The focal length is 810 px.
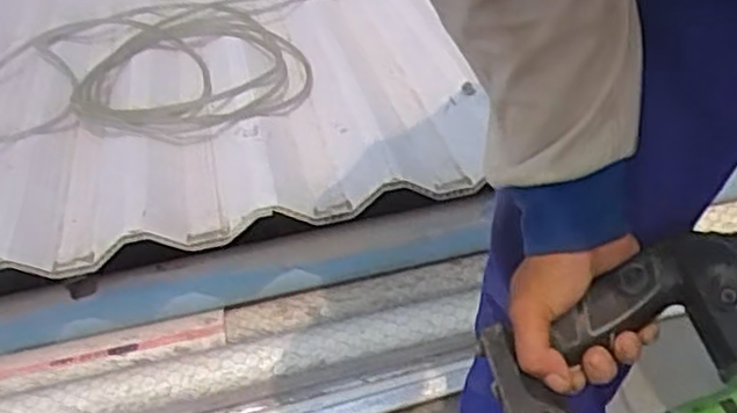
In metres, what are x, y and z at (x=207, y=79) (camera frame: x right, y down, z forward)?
(-0.267, -0.211, 1.349)

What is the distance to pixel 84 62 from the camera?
142.7 centimetres

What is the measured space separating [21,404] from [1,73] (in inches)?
25.44

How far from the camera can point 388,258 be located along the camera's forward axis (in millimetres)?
1251

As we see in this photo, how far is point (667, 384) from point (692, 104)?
575 millimetres

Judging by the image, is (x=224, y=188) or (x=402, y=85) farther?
(x=402, y=85)

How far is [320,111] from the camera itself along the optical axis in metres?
1.205

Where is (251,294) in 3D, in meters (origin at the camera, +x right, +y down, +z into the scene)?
(-0.178, 0.133, 1.240)

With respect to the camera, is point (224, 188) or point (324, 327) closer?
point (224, 188)

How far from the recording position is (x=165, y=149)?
3.755 ft

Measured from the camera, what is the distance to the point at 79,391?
1.147 m

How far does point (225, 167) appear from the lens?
3.610 feet

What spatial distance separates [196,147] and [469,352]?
483 mm

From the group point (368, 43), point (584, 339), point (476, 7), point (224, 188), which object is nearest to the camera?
point (476, 7)

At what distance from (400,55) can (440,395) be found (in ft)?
1.829

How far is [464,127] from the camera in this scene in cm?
109.5

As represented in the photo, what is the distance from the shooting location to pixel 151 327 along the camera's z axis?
1240mm

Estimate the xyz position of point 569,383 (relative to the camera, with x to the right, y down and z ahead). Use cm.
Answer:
(13.4, 11.8, 53.2)

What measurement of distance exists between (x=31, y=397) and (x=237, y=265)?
0.336 metres

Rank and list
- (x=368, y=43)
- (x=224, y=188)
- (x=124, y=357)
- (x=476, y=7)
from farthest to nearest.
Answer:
(x=368, y=43), (x=124, y=357), (x=224, y=188), (x=476, y=7)

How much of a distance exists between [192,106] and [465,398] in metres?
0.680

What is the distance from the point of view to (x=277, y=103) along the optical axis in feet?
4.072
